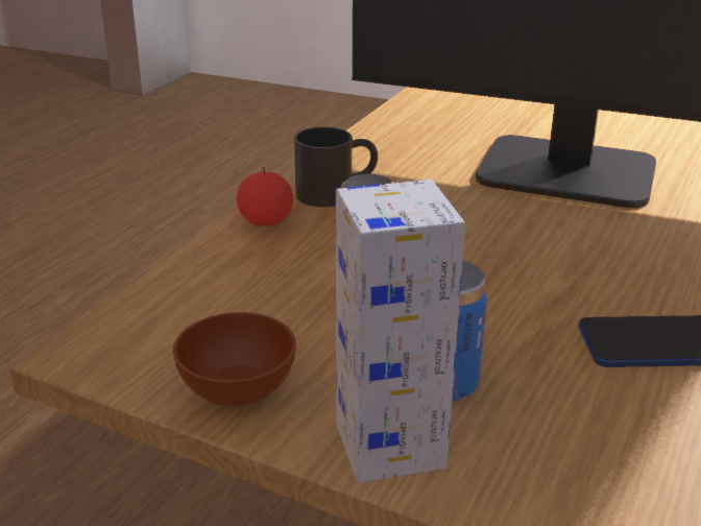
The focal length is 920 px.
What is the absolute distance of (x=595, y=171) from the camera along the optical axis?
1208 mm

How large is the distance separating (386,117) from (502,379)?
667 mm

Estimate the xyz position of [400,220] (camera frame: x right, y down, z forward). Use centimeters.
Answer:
(3.3, -2.8, 62.1)

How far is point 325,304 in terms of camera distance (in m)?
0.938

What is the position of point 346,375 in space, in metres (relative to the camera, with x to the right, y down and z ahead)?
(-0.003, 0.086, 0.704)

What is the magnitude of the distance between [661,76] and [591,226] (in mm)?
210

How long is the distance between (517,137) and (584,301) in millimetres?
424

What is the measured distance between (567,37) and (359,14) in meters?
0.274

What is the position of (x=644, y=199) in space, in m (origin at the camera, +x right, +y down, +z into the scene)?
(0.360, -0.077, 1.135)

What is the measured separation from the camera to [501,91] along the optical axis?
120.5 centimetres

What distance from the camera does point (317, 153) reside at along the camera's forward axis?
1099 mm

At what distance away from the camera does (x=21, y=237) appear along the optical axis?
2733mm

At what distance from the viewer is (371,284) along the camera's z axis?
62.6cm

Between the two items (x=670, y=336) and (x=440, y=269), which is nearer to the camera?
(x=440, y=269)

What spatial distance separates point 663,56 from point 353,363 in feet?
2.175

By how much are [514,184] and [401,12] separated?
269 mm

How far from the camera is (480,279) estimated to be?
2.502 feet

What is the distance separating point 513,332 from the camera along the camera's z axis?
89.6cm

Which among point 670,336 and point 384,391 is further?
point 670,336

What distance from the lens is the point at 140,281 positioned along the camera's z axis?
38.41 inches
